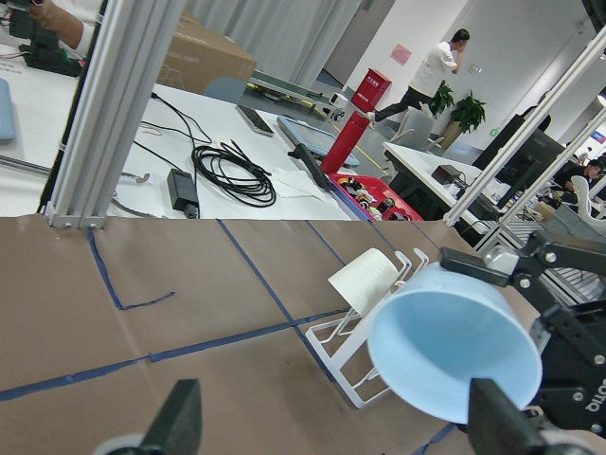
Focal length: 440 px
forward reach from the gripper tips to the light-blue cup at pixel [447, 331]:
141 mm.
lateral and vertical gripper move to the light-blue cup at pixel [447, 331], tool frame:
Right: 84 mm, down: 29 mm.
